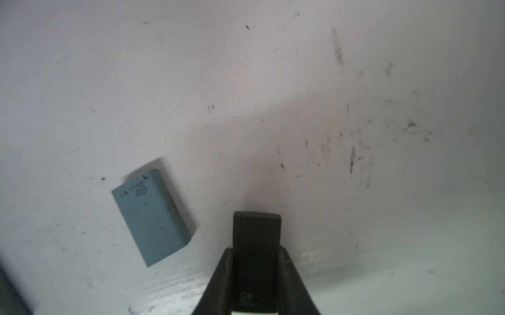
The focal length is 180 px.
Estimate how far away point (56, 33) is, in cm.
10.6
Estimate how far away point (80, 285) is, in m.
0.10
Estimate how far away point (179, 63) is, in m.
0.11
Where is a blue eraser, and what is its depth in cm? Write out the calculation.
Position in the image: (158, 229)
Edges: (133, 178), (170, 254)
Size in the image = sqrt((170 - 133)^2 + (254 - 178)^2) = 85 px
Real size ≈ 4.4 cm
Depth = focal length * real size / size in the image = 180 * 4.4 / 85 = 9.3 cm
